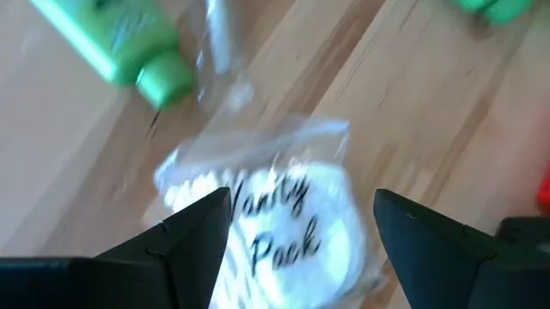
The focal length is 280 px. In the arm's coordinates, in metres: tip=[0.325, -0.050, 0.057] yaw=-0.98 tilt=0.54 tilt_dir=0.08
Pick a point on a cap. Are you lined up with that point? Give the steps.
Cap: pixel (165, 80)
Where the gripper would land: (286, 202)
Gap right in the image: about -0.055 m
Gap up in the image: about 0.055 m
Image right, in the arm's axes = (cos(yaw), sin(yaw)) = (cos(-0.98), sin(-0.98)) = (0.557, -0.830)
Image up, in the arm's axes = (-sin(yaw), cos(yaw)) = (0.830, 0.557)
Move = gap right * image right + gap up * image up = -0.055 * (0.557, -0.830) + 0.055 * (0.830, 0.557) = (0.015, 0.076) m
New position = tip + move = (0.325, -0.050) + (0.015, 0.076) = (0.340, 0.026) m
Distance to move = sqrt(0.015^2 + 0.076^2) = 0.077 m
Lined up (within 0.02 m)? 0.077 >= 0.02, so no
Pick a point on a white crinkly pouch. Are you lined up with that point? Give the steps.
White crinkly pouch: pixel (296, 264)
Where the gripper would land: (286, 202)
Gap right in the image: about 0.005 m
Gap up in the image: about -0.029 m
Image right, in the arm's axes = (cos(yaw), sin(yaw)) = (cos(-0.98), sin(-0.98)) = (0.557, -0.830)
Image up, in the arm's axes = (-sin(yaw), cos(yaw)) = (0.830, 0.557)
Move = gap right * image right + gap up * image up = 0.005 * (0.557, -0.830) + (-0.029) * (0.830, 0.557) = (-0.021, -0.020) m
New position = tip + move = (0.325, -0.050) + (-0.021, -0.020) = (0.304, -0.070) m
Distance to move = sqrt((-0.021)^2 + (-0.020)^2) = 0.029 m
Lined up (within 0.02 m)? 0.029 >= 0.02, so no
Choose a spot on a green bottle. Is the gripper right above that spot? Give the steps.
Green bottle: pixel (121, 33)
Where the gripper would land: (286, 202)
Gap right in the image: about -0.072 m
Gap up in the image: about 0.071 m
Image right, in the arm's axes = (cos(yaw), sin(yaw)) = (cos(-0.98), sin(-0.98)) = (0.557, -0.830)
Image up, in the arm's axes = (-sin(yaw), cos(yaw)) = (0.830, 0.557)
Move = gap right * image right + gap up * image up = -0.072 * (0.557, -0.830) + 0.071 * (0.830, 0.557) = (0.019, 0.099) m
New position = tip + move = (0.325, -0.050) + (0.019, 0.099) = (0.344, 0.049) m
Distance to move = sqrt(0.019^2 + 0.099^2) = 0.101 m
Lined up (within 0.02 m)? 0.101 >= 0.02, so no
